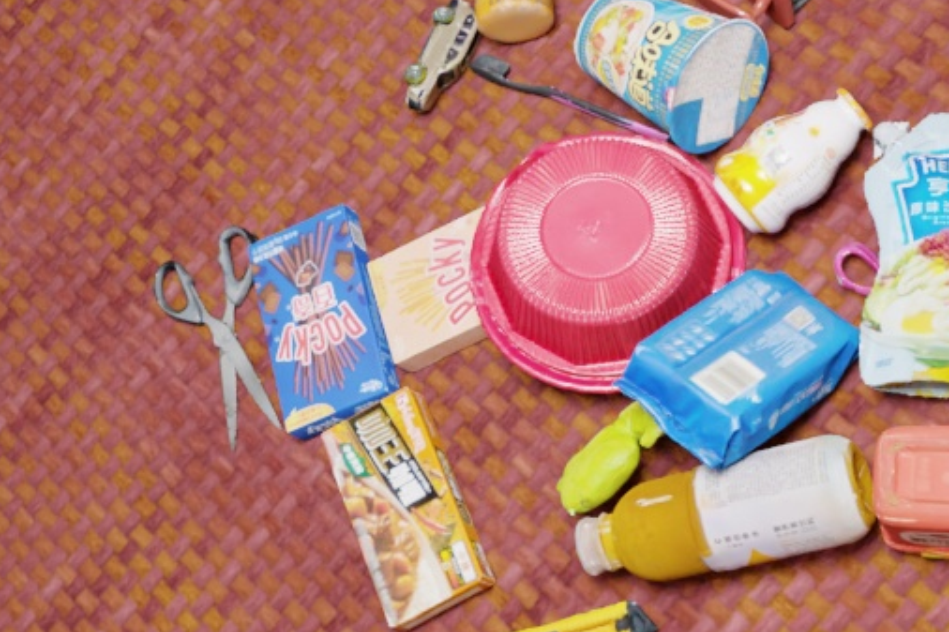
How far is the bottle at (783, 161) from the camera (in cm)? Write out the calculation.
Opposite edges: (731, 211), (860, 105)
Physical size ≈ 11.1 cm
Size in the image = sqrt((860 - 731)^2 + (211 - 105)^2) = 167 px
Focal length ≈ 1720 px
Depth = focal length * physical size / size in the image = 1720 * 11.1 / 167 = 114.3 cm
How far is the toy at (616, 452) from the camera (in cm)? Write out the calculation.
Opposite edges: (562, 505), (654, 417)
Physical size ≈ 8.3 cm
Size in the image = sqrt((654 - 562)^2 + (505 - 417)^2) = 127 px
Depth = focal length * physical size / size in the image = 1720 * 8.3 / 127 = 112.4 cm
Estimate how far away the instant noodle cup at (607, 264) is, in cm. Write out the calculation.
Opposite edges: (498, 347), (699, 160)
Physical size ≈ 18.4 cm
Size in the image = sqrt((699 - 498)^2 + (347 - 160)^2) = 275 px
Depth = focal length * physical size / size in the image = 1720 * 18.4 / 275 = 115.1 cm
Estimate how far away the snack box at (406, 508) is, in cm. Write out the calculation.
Opposite edges: (365, 410), (443, 611)
Physical size ≈ 14.9 cm
Size in the image = sqrt((443 - 365)^2 + (611 - 410)^2) = 216 px
Depth = focal length * physical size / size in the image = 1720 * 14.9 / 216 = 118.6 cm
